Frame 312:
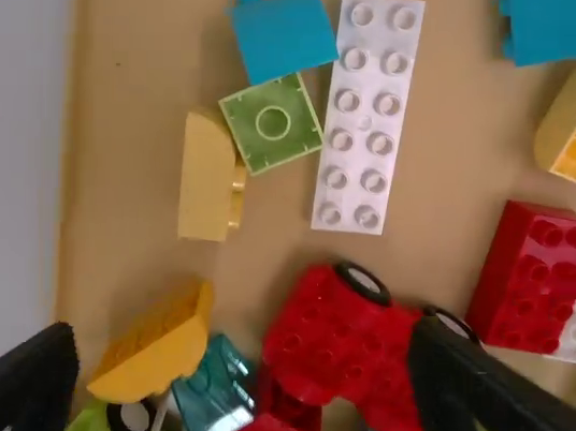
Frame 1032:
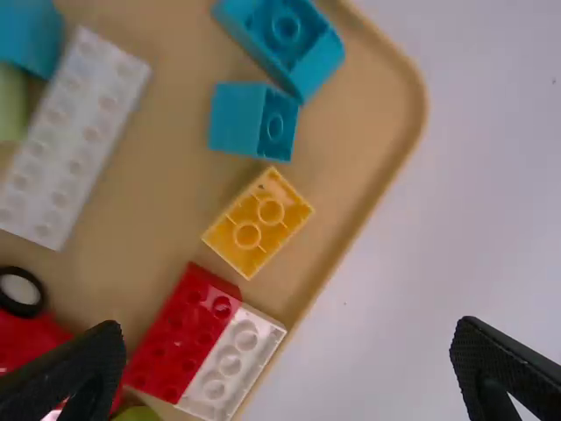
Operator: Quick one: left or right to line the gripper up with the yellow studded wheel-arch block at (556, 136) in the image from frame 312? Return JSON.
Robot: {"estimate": "right"}
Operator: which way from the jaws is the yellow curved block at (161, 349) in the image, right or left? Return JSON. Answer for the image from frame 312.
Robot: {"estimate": "left"}
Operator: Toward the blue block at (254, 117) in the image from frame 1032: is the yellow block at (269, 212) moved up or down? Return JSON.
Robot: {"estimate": "up"}
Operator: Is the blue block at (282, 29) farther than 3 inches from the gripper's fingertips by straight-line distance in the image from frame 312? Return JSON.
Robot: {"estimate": true}
